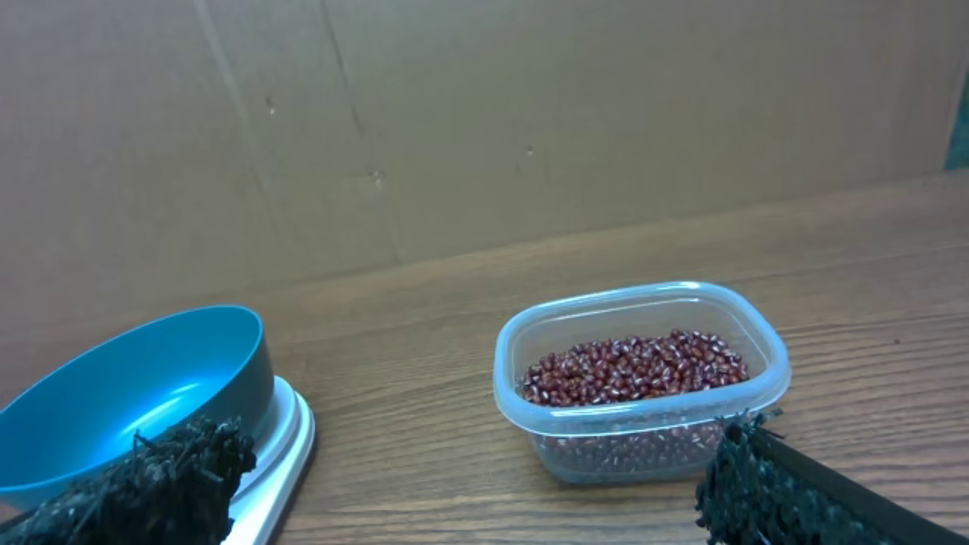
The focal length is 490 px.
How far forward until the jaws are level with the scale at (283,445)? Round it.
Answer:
~0.18 metres.
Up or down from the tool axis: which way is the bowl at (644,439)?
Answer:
Down.
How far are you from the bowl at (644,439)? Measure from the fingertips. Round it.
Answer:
~0.19 metres.
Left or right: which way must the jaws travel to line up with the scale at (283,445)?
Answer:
Left.
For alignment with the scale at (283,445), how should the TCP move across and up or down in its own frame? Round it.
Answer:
0.13 metres to the left and 0.18 metres down.
